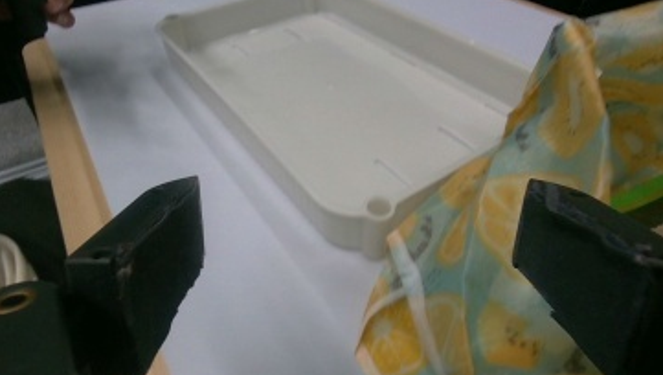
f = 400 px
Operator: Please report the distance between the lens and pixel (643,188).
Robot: 9 inches.
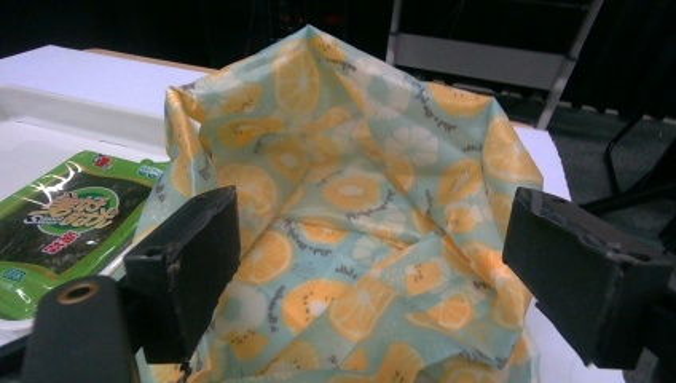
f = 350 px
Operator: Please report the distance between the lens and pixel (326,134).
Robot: 11 inches.
